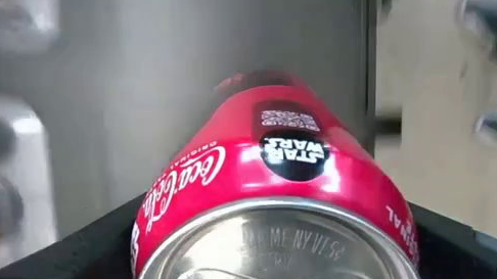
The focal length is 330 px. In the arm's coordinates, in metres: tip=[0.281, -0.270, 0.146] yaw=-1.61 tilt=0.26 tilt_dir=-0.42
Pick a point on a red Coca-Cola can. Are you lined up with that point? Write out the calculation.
Red Coca-Cola can: at (277, 231)
Spot straight below the gripper: (267, 207)
Offset right in the image: about -0.009 m (measured parallel to the ground, though from here the point appears right of the landing spot)
Offset up in the image: about 0.013 m (measured parallel to the ground, though from here the point appears below the landing spot)
Image right, in the arm's axes = (cos(yaw), sin(yaw)) = (cos(-1.61), sin(-1.61)) = (-0.039, -0.999)
Image up, in the arm's axes = (-sin(yaw), cos(yaw)) = (0.999, -0.039)
Move = offset right * image right + offset up * image up = -0.009 * (-0.039, -0.999) + 0.013 * (0.999, -0.039) = (0.013, 0.008) m
Goal = tip + move = (0.281, -0.270) + (0.013, 0.008) = (0.294, -0.262) m
Length of the move = sqrt(0.013^2 + 0.008^2) = 0.015 m
Lined up (within 0.02 m)? 0.015 < 0.02, so yes
